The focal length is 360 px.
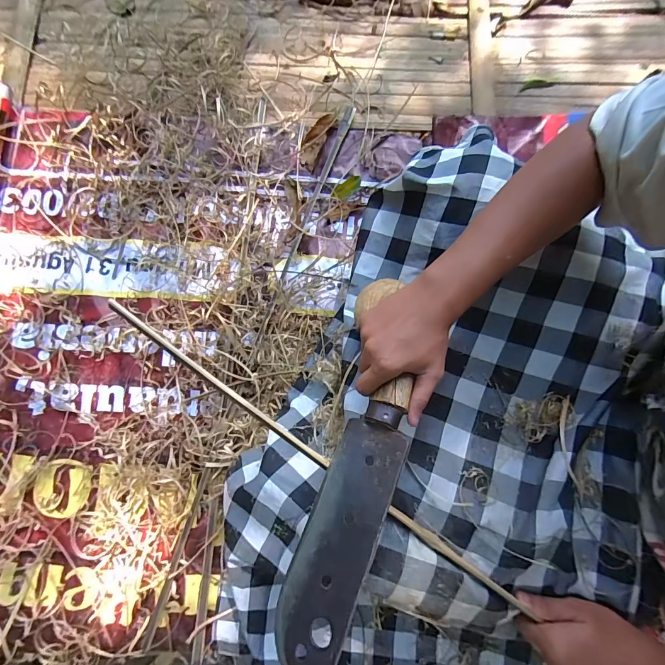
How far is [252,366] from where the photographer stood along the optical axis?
1.799 feet

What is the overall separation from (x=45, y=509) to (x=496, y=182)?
0.746 metres

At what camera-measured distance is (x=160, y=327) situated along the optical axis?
1.858 ft

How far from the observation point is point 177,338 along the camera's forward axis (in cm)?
56.6

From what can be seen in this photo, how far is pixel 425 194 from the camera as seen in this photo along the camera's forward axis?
1.407ft

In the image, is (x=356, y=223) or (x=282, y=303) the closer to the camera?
(x=282, y=303)

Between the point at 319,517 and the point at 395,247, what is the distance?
32.6 centimetres

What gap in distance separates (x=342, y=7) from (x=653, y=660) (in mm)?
1033

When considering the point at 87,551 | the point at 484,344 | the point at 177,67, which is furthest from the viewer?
the point at 177,67

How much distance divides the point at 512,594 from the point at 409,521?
12.5 cm

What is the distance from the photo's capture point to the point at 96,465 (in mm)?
544

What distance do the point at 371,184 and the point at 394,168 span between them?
1.90 inches

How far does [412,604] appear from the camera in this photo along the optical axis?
35.7 centimetres

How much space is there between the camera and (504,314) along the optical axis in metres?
0.423

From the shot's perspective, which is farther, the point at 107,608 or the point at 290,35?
the point at 290,35

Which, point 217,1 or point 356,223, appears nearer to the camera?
point 356,223

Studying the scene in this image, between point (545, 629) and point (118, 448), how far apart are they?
22.38 inches

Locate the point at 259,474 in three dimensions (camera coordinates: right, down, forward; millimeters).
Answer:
(-86, 167, 423)

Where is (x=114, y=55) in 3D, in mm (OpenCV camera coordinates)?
(-410, -522, 680)

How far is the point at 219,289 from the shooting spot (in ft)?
1.867

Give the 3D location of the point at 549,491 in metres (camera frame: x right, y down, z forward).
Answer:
(0.212, 0.156, 0.353)

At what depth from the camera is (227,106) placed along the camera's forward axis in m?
0.668

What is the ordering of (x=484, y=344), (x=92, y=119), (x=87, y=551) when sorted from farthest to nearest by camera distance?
(x=92, y=119), (x=87, y=551), (x=484, y=344)
